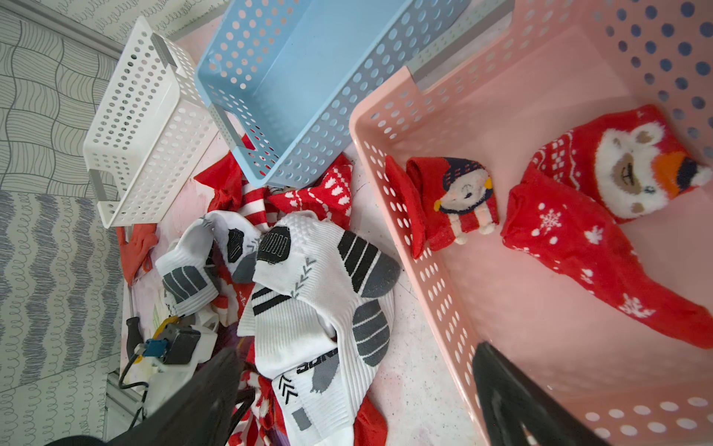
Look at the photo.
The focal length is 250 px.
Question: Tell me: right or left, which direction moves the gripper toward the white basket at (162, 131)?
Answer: Left

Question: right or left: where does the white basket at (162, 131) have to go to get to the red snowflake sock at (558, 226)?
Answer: Right

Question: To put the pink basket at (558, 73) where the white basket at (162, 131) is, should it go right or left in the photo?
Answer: Left

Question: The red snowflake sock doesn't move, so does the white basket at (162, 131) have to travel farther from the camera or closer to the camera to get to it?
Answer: Closer

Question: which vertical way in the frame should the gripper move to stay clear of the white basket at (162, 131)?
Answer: Down

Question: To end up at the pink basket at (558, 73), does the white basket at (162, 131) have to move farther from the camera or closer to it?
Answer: Closer

